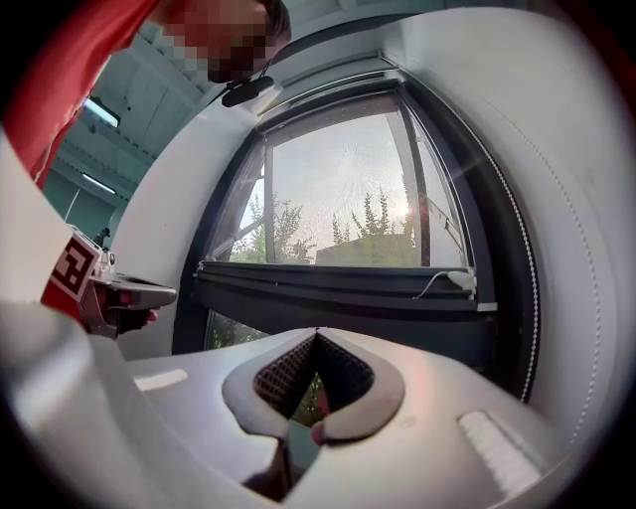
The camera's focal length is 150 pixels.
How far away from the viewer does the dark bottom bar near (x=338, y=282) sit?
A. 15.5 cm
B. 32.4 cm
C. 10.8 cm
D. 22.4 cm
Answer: D
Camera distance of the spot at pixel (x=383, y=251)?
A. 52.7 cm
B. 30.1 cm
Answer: A
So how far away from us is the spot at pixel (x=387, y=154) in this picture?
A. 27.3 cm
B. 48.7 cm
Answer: B
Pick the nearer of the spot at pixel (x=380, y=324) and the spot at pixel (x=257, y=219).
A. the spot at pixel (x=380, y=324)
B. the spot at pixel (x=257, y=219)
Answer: A
